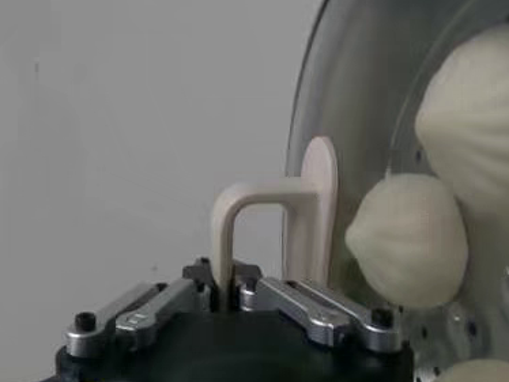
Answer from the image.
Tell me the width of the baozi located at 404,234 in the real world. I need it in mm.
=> Close to 60 millimetres.
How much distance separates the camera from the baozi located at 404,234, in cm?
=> 24.0 centimetres, roughly.
